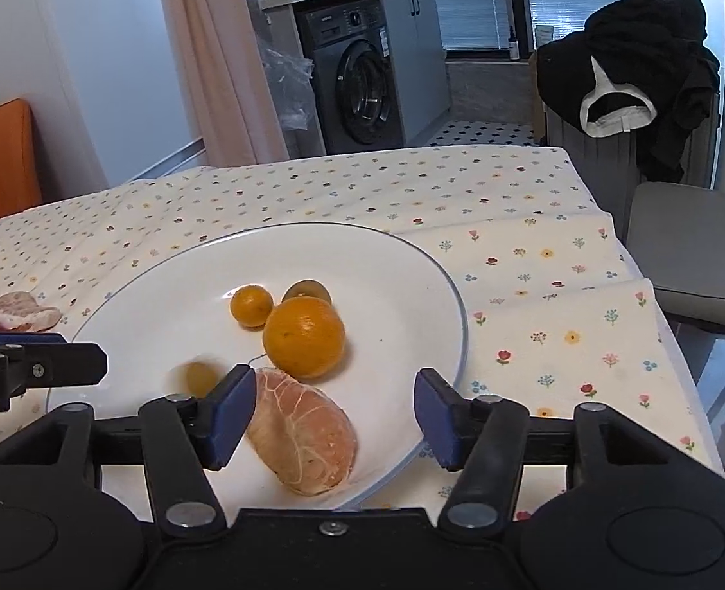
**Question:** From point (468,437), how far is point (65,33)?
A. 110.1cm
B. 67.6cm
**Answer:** A

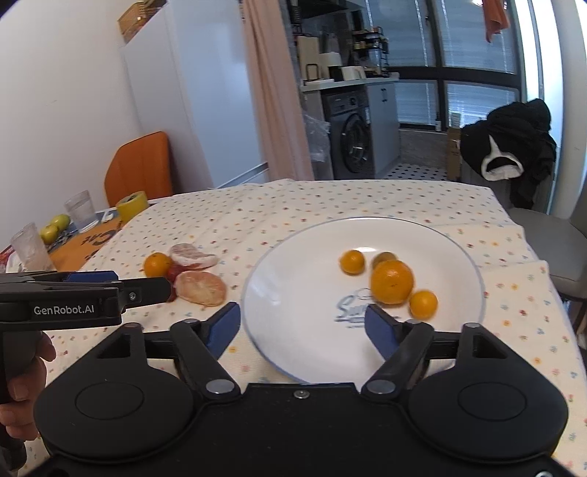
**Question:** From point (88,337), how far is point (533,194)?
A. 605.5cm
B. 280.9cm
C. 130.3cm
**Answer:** C

